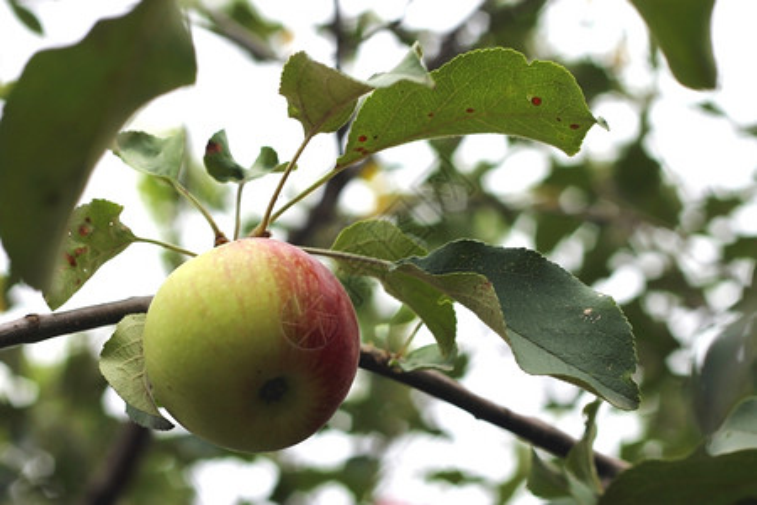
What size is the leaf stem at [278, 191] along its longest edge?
3.8 cm.
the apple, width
6.3 cm.
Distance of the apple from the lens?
40.7 cm.
